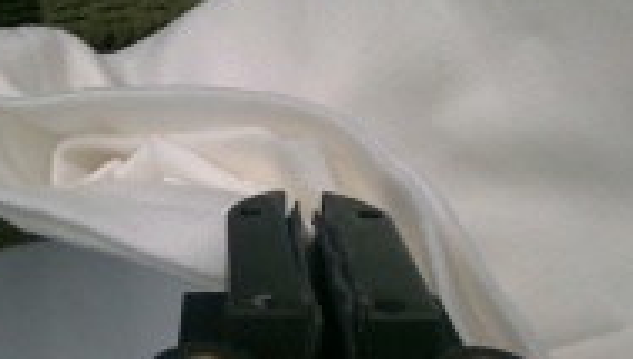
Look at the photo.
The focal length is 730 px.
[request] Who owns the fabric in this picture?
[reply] I can't tell who owns it from the photo.
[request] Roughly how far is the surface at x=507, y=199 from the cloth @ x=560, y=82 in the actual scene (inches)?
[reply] 1.0 inches
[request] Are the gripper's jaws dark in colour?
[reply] Yes, both jaws are dark.
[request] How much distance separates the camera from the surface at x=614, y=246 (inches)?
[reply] 6.0 inches
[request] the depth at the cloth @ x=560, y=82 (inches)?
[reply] 6.0 inches
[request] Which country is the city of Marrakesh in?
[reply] Marrakesh is in Morocco.
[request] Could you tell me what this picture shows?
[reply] A dark two-jawed gripper is in front of a loosely folded white cloth, with a green textured surface showing at the upper left.
